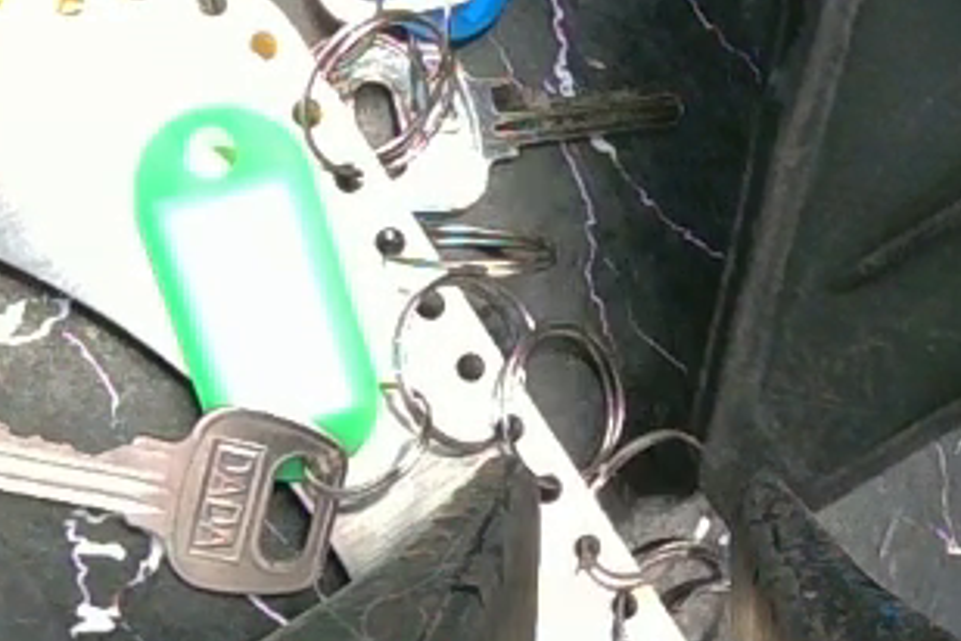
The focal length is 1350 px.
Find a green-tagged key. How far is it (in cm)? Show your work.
Position in the image: (231, 213)
Edges: (199, 110), (295, 419)
Apparent size = sqrt((295 - 199)^2 + (419 - 110)^2) = 324 px
Actual size ≈ 4.1 cm
Distance from the camera = focal length * actual size / apparent size = 1350 * 4.1 / 324 = 17.1 cm
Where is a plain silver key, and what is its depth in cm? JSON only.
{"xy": [194, 490], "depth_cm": 17.0}
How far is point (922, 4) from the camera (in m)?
0.152
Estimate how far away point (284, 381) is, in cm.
17.1
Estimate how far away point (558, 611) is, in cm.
18.9
